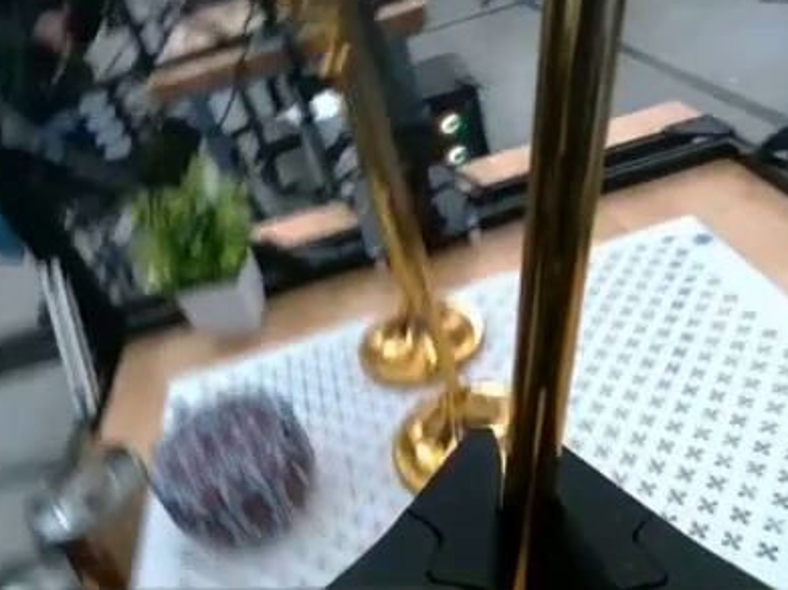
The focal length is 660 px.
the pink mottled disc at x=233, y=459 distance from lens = 0.251m
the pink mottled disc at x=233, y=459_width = 0.059m
